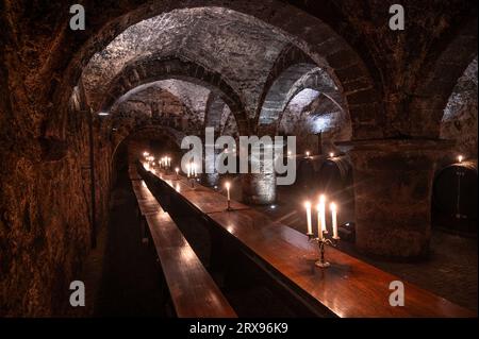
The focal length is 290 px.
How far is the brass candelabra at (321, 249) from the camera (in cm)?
217.4
